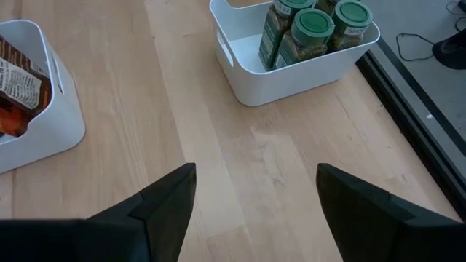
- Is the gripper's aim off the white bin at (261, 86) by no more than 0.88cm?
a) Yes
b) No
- b
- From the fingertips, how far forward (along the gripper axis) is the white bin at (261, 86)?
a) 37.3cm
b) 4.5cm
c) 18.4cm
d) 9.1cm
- c
